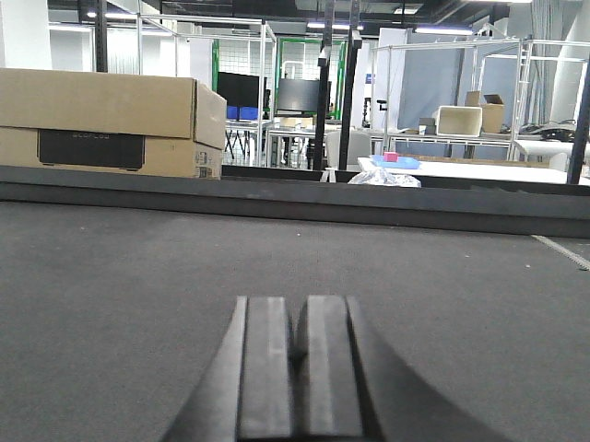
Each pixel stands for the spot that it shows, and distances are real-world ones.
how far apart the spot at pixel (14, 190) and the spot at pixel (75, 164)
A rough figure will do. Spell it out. one hundred forty-four millimetres
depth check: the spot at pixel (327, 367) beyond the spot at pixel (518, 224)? nope
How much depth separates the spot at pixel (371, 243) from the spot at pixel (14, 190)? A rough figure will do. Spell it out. one hundred eighty-two millimetres
